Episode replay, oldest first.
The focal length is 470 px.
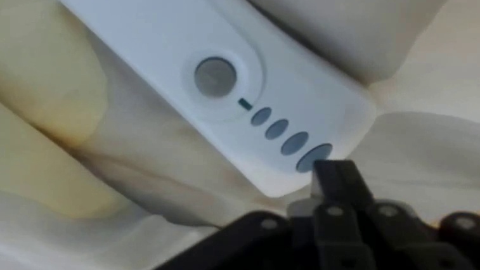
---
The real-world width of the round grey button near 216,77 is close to 1.5 cm.
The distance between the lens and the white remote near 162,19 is 15.8 cm.
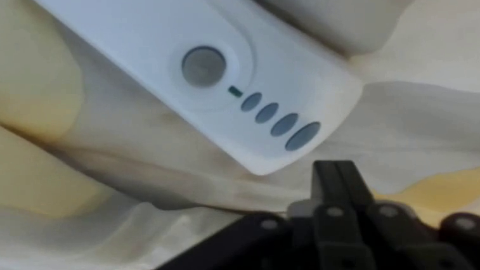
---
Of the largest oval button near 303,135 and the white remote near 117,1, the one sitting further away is the largest oval button.
